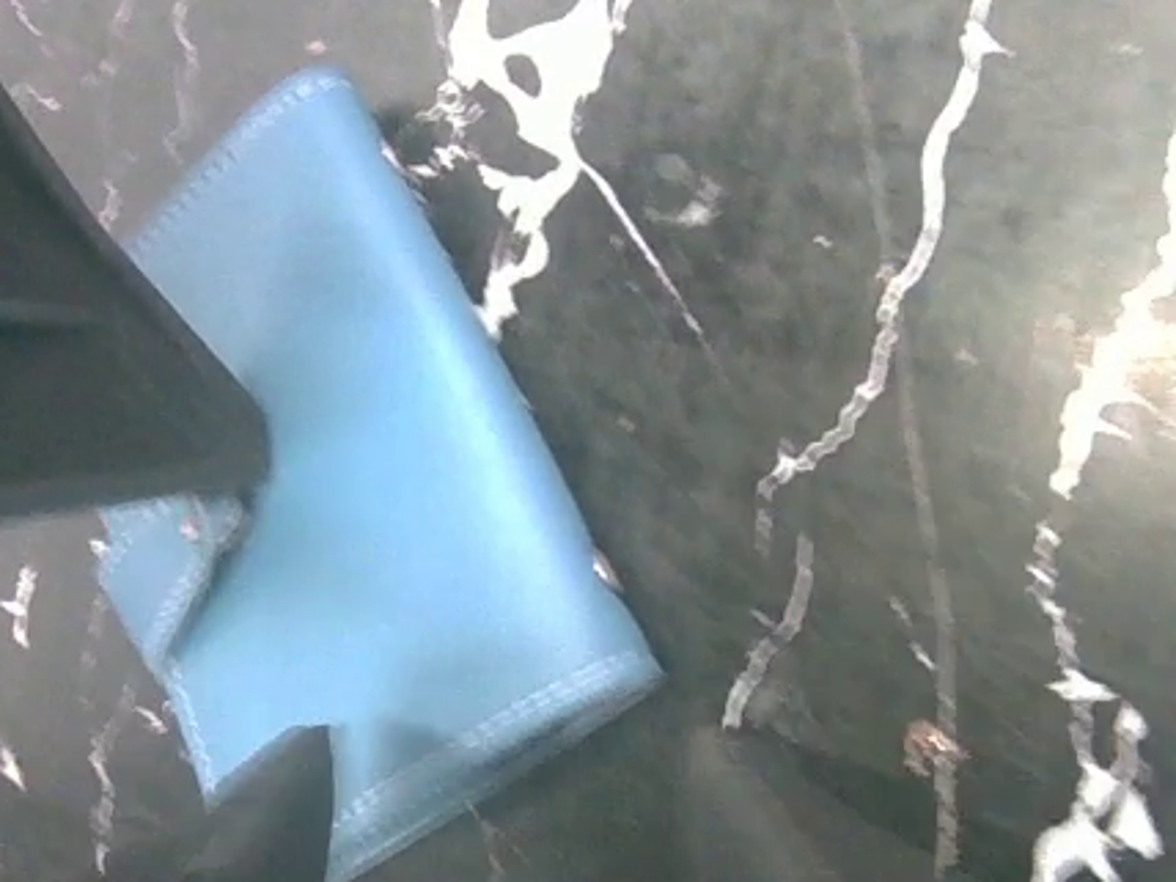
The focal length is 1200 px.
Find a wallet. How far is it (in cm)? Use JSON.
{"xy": [377, 600], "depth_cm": 16.7}
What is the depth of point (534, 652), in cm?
15.4
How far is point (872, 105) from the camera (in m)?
0.146
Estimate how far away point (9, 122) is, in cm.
13.5
